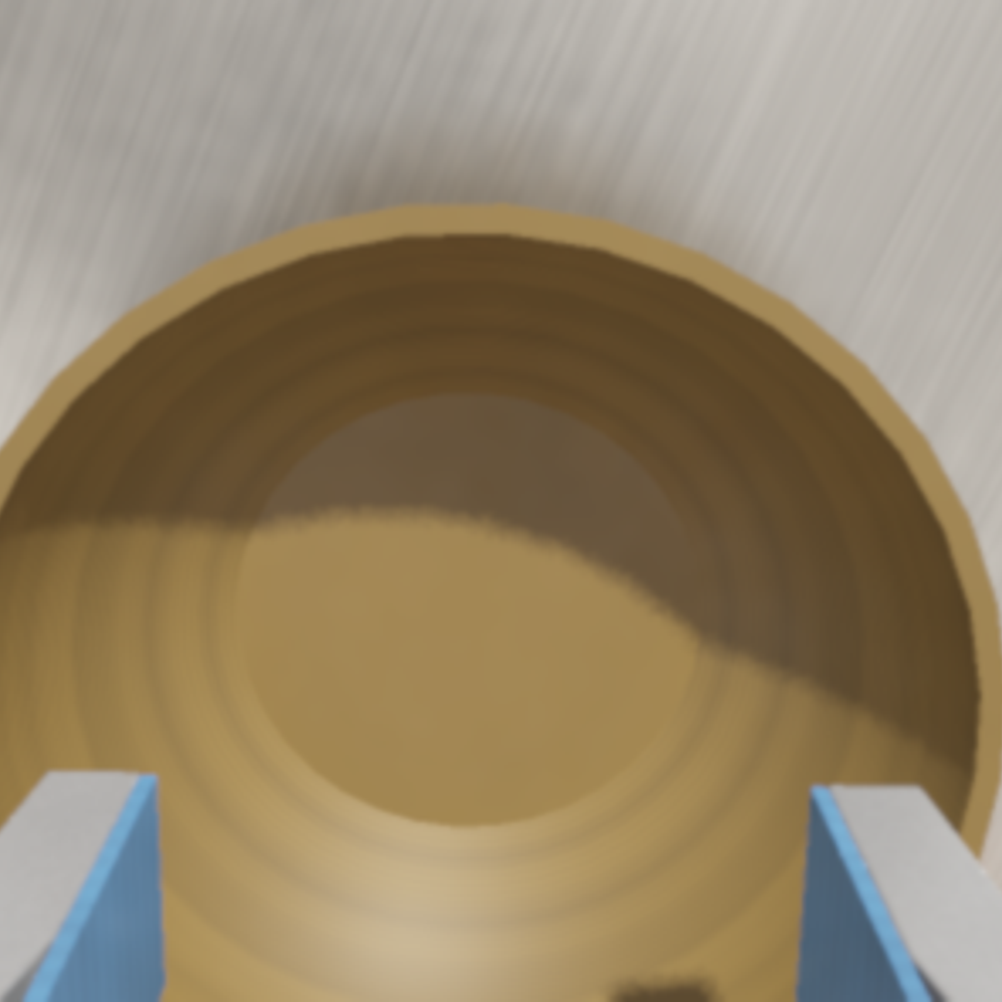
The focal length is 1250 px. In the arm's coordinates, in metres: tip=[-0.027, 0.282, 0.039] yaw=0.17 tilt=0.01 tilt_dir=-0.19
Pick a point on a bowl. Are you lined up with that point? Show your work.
Bowl: pixel (468, 614)
Where the gripper would land: (480, 633)
Error right in the image ≈ -0.001 m
Error up in the image ≈ 0.003 m
Image right, in the arm's axes = (cos(yaw), sin(yaw)) = (cos(0.17), sin(0.17)) = (0.986, 0.169)
Image up, in the arm's axes = (-sin(yaw), cos(yaw)) = (-0.169, 0.986)
Move = error right × image right + error up × image up = -0.001 × (0.986, 0.169) + 0.003 × (-0.169, 0.986) = (-0.001, 0.003) m
Goal = tip + move = (-0.027, 0.282) + (-0.001, 0.003) = (-0.028, 0.285) m
Distance to move = √((-0.001)² + 0.003²) = 0.003 m
Lined up (within 0.02 m)? 0.003 < 0.02, so yes
